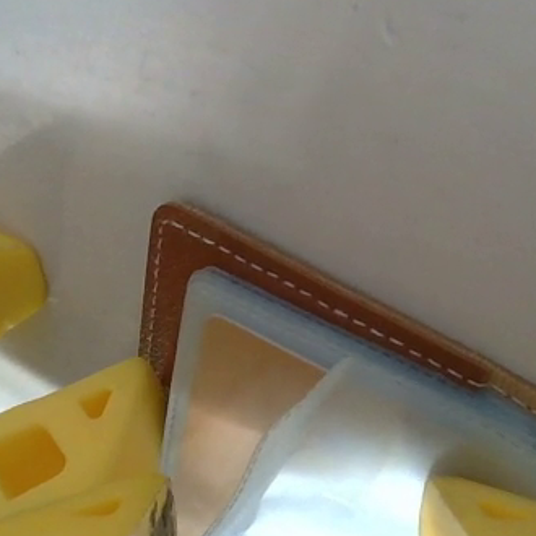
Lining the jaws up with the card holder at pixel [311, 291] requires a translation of 0 cm right and 3 cm up.
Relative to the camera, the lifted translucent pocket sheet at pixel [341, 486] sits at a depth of 10 cm.
